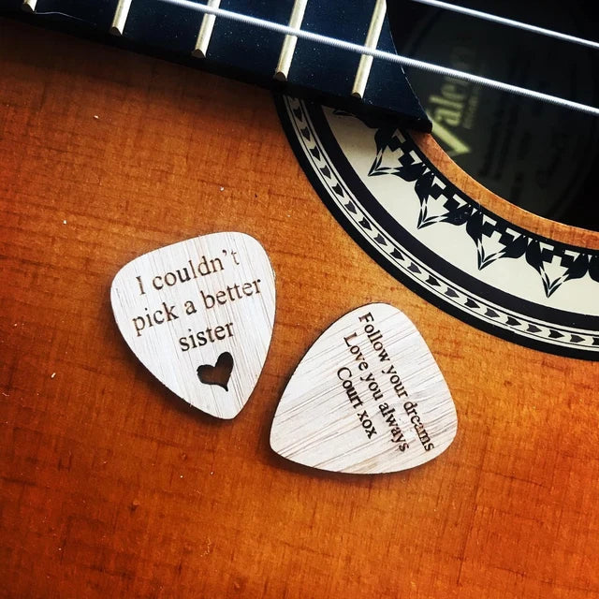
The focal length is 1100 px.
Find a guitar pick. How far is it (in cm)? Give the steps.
Position in the image: (200, 317)
Edge pixels: (180, 242), (226, 416)
Apparent size = √((226 − 180)² + (416 − 242)²) = 180 px
Real size ≈ 3.0 cm
Distance from the camera = focal length × real size / apparent size = 1100 × 3.0 / 180 = 18.3 cm
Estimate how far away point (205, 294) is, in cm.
18.3
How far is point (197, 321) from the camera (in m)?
0.182
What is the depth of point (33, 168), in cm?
18.6
